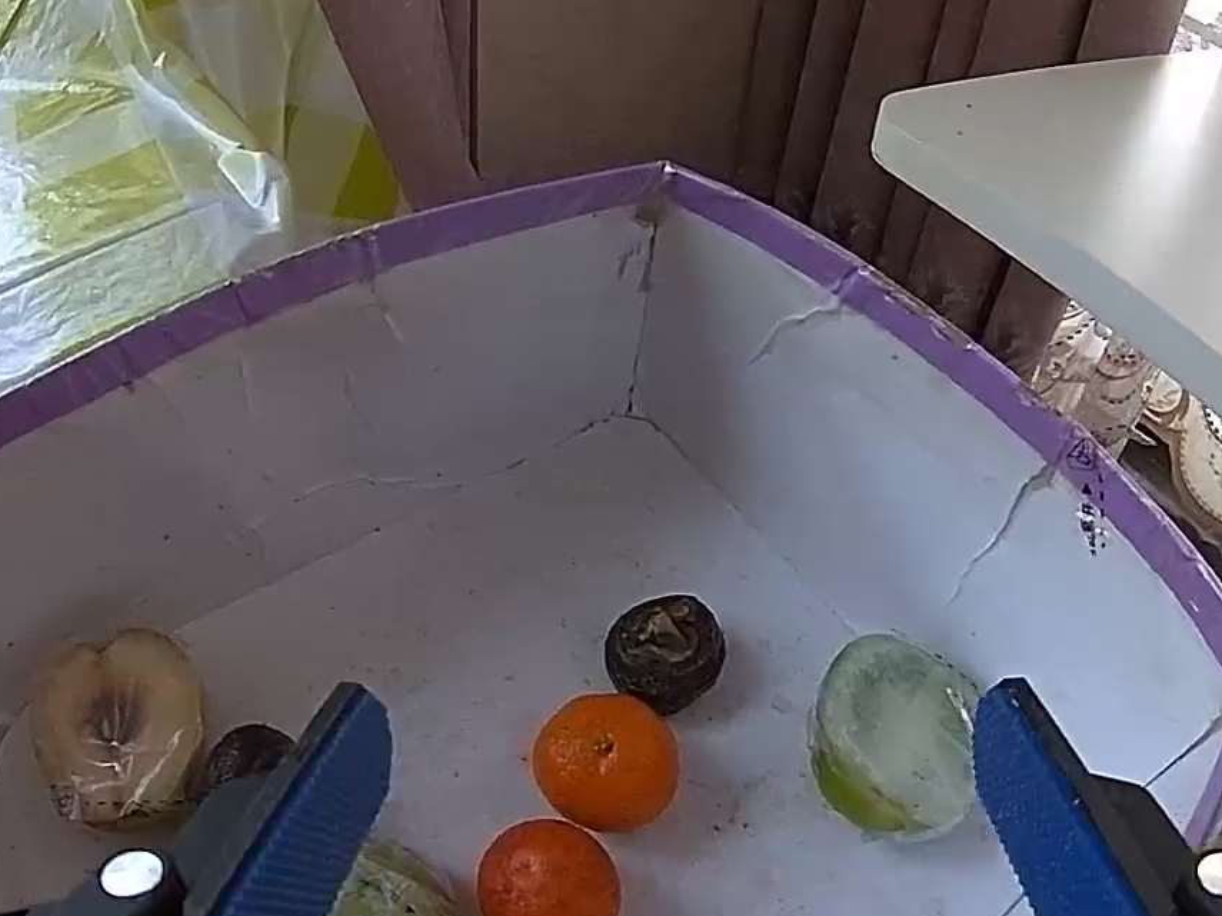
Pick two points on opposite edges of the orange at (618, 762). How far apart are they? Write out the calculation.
Actual size ≈ 4.2 cm
Edge pixels: (530, 762), (678, 762)
Size in the image = 678 − 530 = 148 px
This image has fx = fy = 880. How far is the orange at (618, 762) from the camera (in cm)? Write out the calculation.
Distance = focal length × actual size ÷ size in the image = 880 × 4.2 ÷ 148 = 25.0 cm
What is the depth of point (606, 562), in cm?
31.2
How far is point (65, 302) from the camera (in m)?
0.211
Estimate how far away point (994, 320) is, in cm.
74.8
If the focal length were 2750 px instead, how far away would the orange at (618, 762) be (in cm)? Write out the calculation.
Distance = focal length × actual size ÷ size in the image = 2750 × 4.2 ÷ 148 = 78.0 cm
